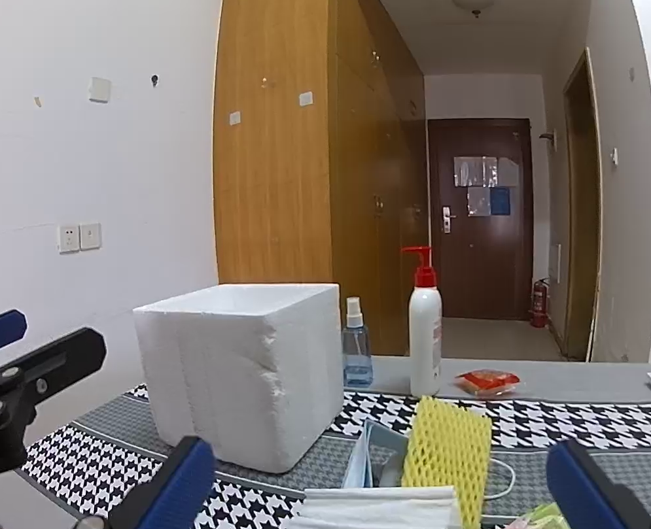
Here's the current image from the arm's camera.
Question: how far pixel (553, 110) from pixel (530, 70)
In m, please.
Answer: approx. 0.723 metres

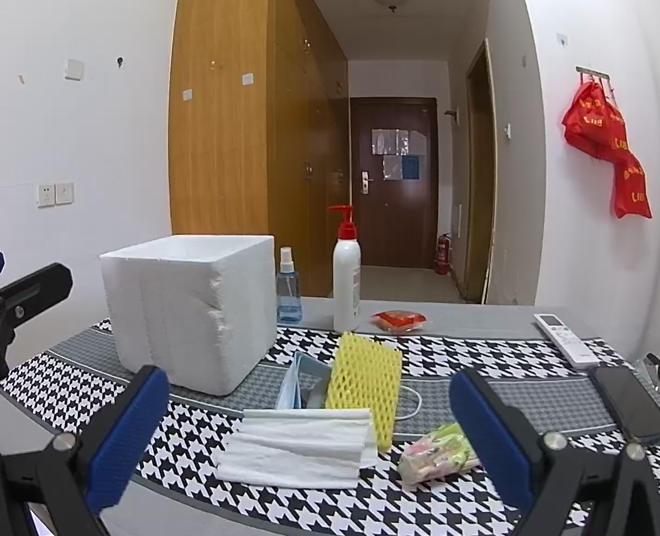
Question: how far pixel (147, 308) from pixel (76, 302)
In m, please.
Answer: approx. 1.120 metres

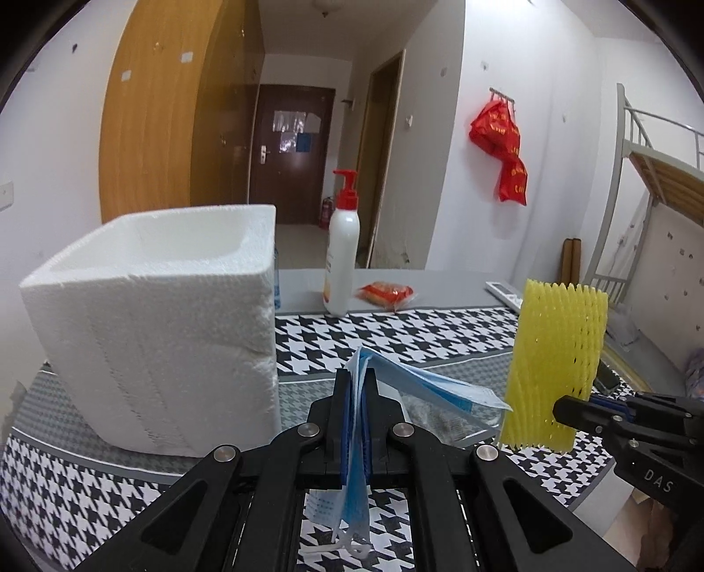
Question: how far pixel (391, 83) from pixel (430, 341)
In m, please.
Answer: approx. 2.774 metres

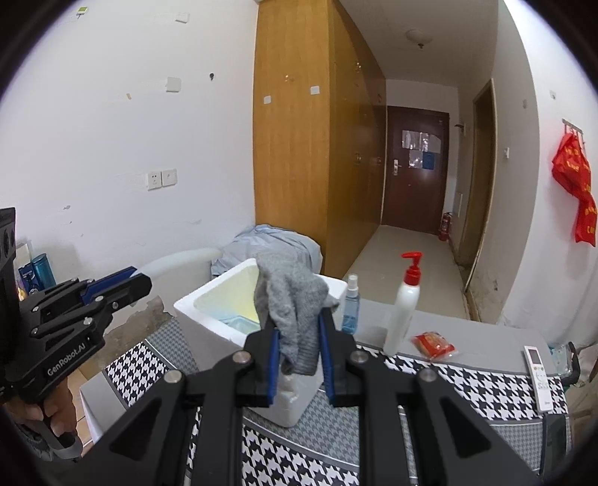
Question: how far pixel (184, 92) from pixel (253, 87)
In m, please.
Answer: approx. 0.616 metres

